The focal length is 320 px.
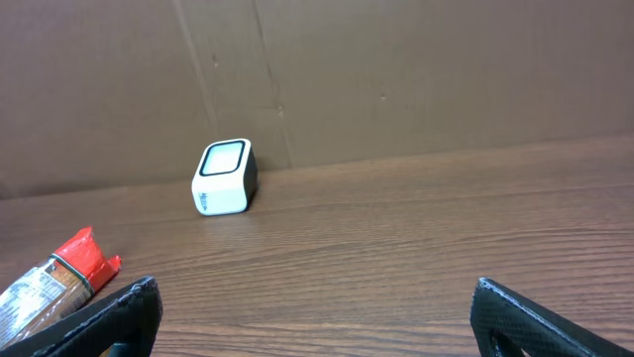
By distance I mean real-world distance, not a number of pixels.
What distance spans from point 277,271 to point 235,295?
0.055 metres

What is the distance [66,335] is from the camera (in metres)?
0.061

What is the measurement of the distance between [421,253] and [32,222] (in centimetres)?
75.5

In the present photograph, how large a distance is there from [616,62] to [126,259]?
79.2 centimetres

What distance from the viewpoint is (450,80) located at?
0.538m

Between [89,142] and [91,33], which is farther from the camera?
[89,142]

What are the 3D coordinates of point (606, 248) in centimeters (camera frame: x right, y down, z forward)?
(29.5, 7.2, 32.1)

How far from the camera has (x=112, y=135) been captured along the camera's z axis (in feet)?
2.280

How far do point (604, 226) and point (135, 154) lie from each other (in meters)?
0.805

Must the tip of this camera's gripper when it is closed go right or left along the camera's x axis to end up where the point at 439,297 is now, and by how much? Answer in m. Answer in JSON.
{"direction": "right", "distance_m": 0.120}

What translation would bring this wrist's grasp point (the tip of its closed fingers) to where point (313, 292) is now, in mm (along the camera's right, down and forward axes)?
(-1, 88, 248)

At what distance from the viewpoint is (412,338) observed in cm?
27.3

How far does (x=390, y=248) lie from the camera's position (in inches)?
15.06

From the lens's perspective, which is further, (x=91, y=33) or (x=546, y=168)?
(x=91, y=33)

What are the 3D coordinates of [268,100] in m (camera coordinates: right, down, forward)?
(-0.085, -0.144, 0.605)

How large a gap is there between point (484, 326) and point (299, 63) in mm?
540

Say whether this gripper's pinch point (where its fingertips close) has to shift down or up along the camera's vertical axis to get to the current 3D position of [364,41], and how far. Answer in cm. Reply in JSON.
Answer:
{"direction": "up", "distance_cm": 26.1}

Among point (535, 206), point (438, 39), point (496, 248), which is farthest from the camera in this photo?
point (438, 39)

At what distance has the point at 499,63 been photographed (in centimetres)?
51.4

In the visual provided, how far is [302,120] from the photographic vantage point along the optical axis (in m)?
0.612

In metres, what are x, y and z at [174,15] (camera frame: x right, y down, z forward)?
(-0.245, -0.285, 0.561)

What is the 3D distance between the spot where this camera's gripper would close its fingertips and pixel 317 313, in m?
0.242

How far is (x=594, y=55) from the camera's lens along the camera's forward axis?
487mm

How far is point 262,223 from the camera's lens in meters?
0.484

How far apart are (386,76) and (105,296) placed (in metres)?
0.525

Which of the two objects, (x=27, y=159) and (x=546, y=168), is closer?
(x=546, y=168)

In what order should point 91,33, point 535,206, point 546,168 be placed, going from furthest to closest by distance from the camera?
point 91,33 > point 546,168 > point 535,206
